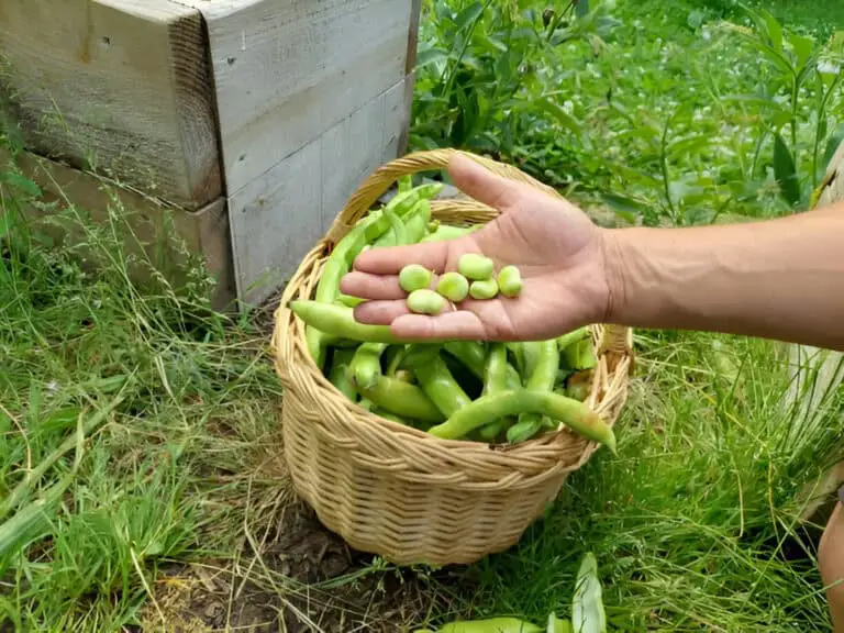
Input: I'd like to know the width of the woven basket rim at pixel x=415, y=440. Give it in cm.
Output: 29.7 centimeters
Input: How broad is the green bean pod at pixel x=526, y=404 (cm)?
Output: 1.8 centimeters
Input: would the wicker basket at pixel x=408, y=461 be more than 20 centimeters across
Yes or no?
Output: yes
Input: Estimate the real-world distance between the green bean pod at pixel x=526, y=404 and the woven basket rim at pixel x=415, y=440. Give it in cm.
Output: 10.1 centimeters
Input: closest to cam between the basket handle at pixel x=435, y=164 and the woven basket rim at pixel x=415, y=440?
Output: the woven basket rim
